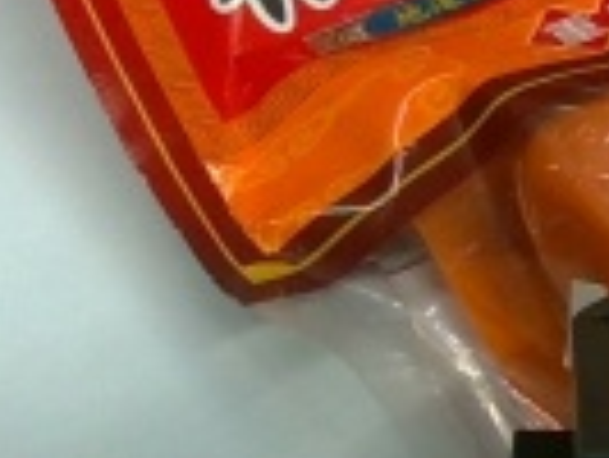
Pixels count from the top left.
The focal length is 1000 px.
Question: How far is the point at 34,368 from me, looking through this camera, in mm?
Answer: Its depth is about 128 millimeters.

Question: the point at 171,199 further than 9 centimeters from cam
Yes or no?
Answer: Yes

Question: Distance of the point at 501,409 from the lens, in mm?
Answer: Approximately 101 millimeters.

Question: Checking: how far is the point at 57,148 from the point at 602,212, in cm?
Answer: That's roughly 7.6 centimeters.

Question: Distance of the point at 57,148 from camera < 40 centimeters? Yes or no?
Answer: Yes

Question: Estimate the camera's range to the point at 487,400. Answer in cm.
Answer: About 10.2 centimeters.

